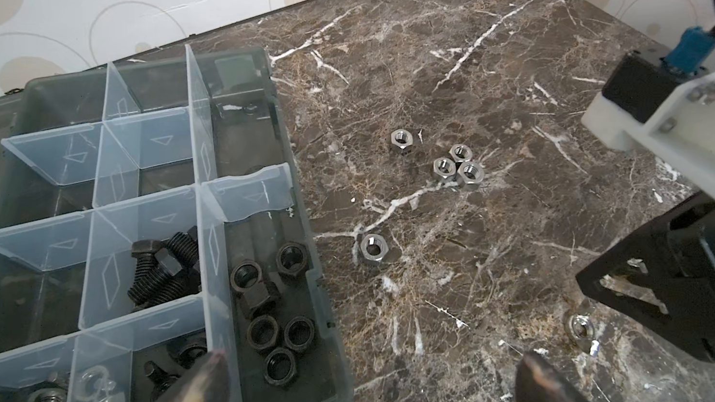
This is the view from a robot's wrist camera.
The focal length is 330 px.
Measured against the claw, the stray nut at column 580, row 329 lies right.
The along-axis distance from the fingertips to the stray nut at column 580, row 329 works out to 11.1 cm.
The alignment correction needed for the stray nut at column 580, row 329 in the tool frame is 15.8 cm right and 11.5 cm down.
